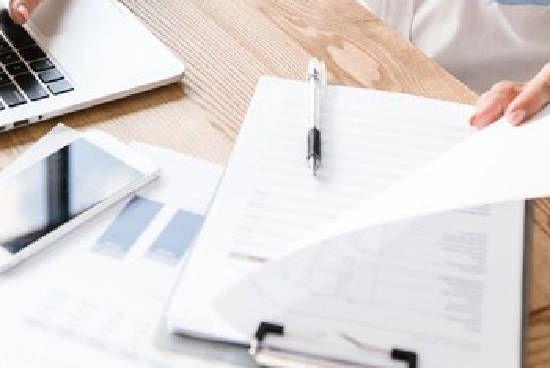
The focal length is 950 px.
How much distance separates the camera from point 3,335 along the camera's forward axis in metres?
0.63

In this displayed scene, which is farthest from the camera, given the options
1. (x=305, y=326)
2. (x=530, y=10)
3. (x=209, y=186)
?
(x=530, y=10)

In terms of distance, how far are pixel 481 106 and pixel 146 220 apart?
292 millimetres

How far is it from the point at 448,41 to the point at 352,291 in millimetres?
529

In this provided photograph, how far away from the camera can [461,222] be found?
72cm

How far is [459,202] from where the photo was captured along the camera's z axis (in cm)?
65

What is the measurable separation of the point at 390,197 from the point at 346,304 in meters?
0.10

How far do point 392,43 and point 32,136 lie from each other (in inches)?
14.2

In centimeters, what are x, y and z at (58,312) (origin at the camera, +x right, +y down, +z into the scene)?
(-15, 9, 64)

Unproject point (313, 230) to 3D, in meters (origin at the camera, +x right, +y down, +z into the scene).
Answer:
(0.03, 0.03, 0.70)

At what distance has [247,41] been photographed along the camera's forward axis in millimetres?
918

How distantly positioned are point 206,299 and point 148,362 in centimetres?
6

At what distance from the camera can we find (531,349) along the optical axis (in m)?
0.65

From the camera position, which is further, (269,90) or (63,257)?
(269,90)

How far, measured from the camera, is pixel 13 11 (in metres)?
0.88

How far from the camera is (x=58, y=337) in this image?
63 centimetres

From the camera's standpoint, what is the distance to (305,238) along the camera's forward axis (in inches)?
27.3

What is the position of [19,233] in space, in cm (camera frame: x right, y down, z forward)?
(-19, 4, 68)

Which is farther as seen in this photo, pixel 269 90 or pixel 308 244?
pixel 269 90

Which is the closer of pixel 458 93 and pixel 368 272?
pixel 368 272

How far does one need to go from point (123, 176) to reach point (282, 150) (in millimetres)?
131

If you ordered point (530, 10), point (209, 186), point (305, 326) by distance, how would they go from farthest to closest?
1. point (530, 10)
2. point (209, 186)
3. point (305, 326)

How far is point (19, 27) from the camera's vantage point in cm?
90
